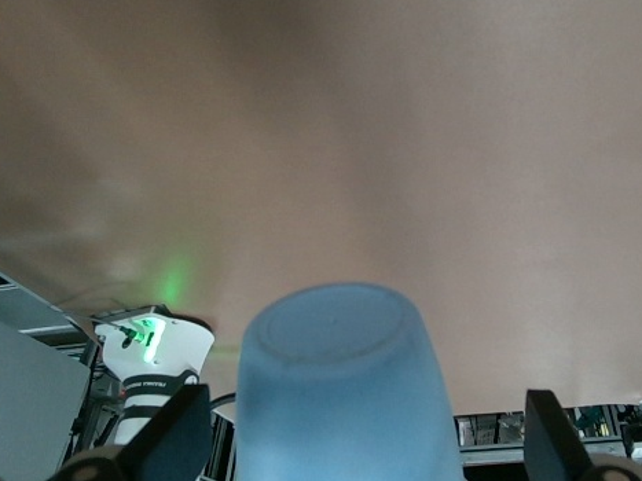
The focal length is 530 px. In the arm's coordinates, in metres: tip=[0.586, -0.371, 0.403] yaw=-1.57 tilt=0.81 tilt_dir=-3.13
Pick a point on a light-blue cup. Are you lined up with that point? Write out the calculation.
Light-blue cup: pixel (347, 430)
Spot straight below the gripper: (368, 417)
Error right in the picture ≈ -0.006 m
Error up in the picture ≈ 0.004 m
Picture right, in the arm's axes = (cos(yaw), sin(yaw)) = (cos(-1.57), sin(-1.57)) = (0.001, -1.000)
Picture up, in the arm's axes = (-sin(yaw), cos(yaw)) = (1.000, 0.001)
Move = error right × picture right + error up × picture up = -0.006 × (0.001, -1.000) + 0.004 × (1.000, 0.001) = (0.004, 0.006) m
Goal = tip + move = (0.586, -0.371) + (0.004, 0.006) = (0.590, -0.365) m
Length of the move = √(0.004² + 0.006²) = 0.007 m
Lined up (within 0.02 m)? 0.007 < 0.02, so yes
